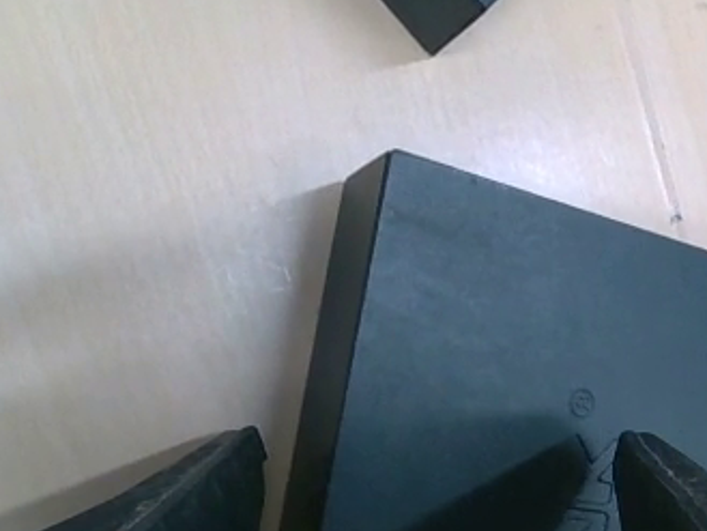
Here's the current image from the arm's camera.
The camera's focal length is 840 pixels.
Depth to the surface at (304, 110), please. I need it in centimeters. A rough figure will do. 16cm
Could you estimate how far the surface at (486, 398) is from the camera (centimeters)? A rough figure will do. 14cm
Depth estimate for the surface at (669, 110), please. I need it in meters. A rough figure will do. 0.19m
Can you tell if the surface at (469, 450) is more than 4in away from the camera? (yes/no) yes
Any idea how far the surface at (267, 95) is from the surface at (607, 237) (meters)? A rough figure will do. 0.07m
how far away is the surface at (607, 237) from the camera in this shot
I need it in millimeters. 152mm
